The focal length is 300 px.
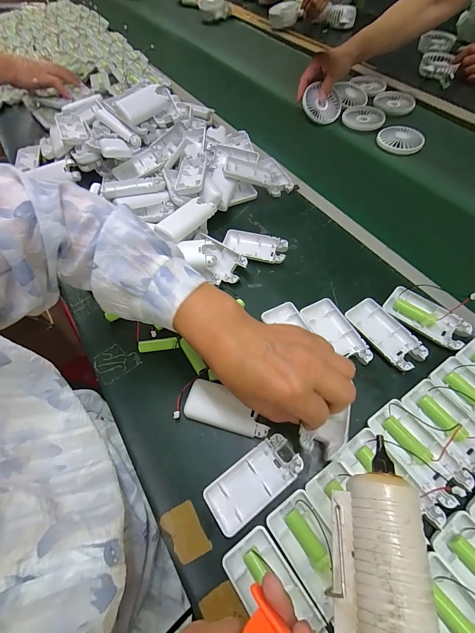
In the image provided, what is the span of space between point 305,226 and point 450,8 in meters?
0.713

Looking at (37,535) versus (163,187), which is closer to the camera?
(37,535)

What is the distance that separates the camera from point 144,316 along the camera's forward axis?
27.8 centimetres

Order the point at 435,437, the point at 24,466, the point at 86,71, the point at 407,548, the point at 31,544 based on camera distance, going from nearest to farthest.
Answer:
1. the point at 407,548
2. the point at 31,544
3. the point at 24,466
4. the point at 435,437
5. the point at 86,71

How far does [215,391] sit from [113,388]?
125 millimetres

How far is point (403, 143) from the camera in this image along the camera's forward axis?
0.583 meters

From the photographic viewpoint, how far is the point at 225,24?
100.4 centimetres

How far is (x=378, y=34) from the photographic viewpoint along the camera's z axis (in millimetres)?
663

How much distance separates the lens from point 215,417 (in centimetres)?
32.0

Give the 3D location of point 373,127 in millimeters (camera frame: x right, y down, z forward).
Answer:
(286, -398, 622)

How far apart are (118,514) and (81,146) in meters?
0.584

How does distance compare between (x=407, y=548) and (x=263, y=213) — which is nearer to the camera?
(x=407, y=548)

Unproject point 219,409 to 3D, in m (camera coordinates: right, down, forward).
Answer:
(-0.020, 0.101, 0.322)

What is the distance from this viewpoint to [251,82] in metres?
0.740

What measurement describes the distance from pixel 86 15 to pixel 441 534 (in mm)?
1496

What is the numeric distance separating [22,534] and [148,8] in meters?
1.537

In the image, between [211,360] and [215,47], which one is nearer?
[211,360]

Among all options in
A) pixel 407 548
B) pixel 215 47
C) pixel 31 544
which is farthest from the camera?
pixel 215 47

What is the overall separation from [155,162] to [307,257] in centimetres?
31.3

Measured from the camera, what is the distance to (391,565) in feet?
0.488

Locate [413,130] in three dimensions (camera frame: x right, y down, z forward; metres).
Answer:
(0.353, -0.373, 0.593)

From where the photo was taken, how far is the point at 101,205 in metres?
0.275

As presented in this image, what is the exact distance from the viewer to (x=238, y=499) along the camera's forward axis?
29.1 centimetres
